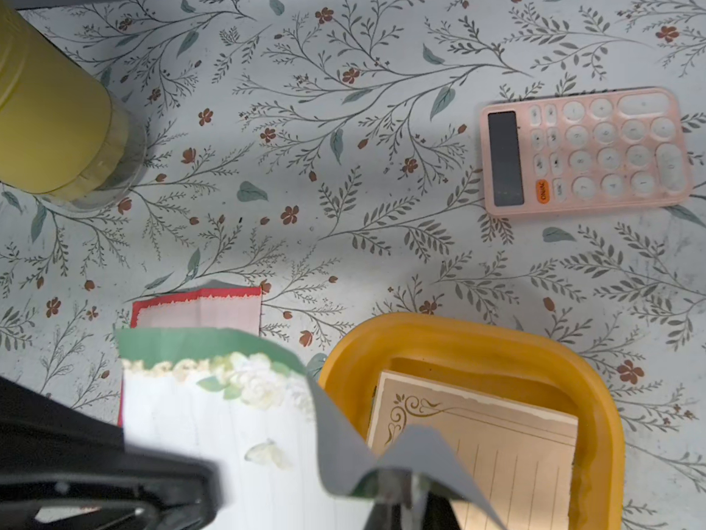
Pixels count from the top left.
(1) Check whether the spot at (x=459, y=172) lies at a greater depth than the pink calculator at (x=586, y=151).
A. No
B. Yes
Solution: B. Yes
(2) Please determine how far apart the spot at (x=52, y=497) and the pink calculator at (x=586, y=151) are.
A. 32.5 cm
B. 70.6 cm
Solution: A. 32.5 cm
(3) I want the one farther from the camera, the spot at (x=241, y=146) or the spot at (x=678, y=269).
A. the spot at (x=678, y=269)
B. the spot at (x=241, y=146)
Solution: B. the spot at (x=241, y=146)
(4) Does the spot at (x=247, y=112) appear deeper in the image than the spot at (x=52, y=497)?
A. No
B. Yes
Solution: B. Yes
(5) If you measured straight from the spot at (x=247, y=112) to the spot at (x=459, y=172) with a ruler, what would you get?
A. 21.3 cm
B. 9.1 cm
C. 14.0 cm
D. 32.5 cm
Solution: A. 21.3 cm
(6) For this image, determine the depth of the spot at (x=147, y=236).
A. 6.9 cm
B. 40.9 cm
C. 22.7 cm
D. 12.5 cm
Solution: B. 40.9 cm
